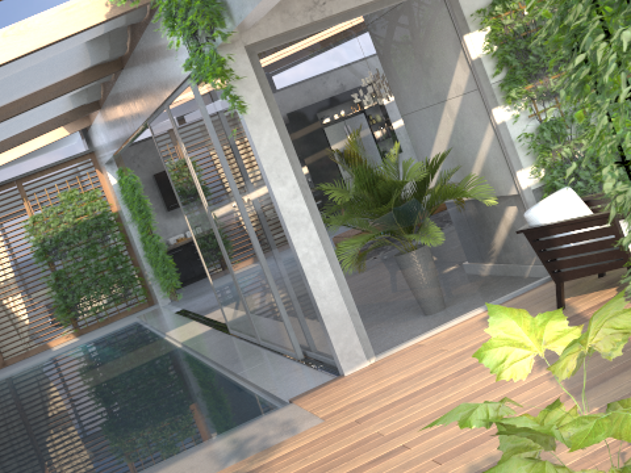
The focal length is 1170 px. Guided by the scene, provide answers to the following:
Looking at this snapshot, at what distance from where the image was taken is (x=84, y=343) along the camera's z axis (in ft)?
68.1

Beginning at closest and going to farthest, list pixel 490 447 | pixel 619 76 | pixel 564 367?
pixel 564 367 → pixel 619 76 → pixel 490 447

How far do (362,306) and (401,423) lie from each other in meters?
2.16

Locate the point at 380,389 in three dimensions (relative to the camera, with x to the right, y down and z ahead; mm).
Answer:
(457, 1059, 8208)

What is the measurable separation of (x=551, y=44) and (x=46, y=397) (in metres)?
12.7

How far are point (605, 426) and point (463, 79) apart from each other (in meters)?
8.20

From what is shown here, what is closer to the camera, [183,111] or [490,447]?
[490,447]

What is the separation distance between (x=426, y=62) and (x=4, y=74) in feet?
13.3

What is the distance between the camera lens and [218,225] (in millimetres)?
12015

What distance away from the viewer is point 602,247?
7.98 meters

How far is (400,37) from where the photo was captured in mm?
9307

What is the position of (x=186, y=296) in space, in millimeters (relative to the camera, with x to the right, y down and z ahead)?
(-2313, 1058, 21365)

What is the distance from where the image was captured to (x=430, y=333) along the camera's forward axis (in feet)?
30.5

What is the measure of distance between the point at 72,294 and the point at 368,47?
1365cm

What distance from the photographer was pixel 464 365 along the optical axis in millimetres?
7897

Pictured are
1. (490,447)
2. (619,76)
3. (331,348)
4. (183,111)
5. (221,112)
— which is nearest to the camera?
(619,76)

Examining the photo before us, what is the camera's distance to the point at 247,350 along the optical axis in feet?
40.9

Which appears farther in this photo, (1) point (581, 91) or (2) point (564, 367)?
(1) point (581, 91)

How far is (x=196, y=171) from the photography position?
1203 cm

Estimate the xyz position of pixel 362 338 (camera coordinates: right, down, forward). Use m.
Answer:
(0.37, 0.79, 9.15)

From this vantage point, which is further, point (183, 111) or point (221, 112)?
point (183, 111)

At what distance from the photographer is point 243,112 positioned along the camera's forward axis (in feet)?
27.9

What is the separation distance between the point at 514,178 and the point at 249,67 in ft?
7.79
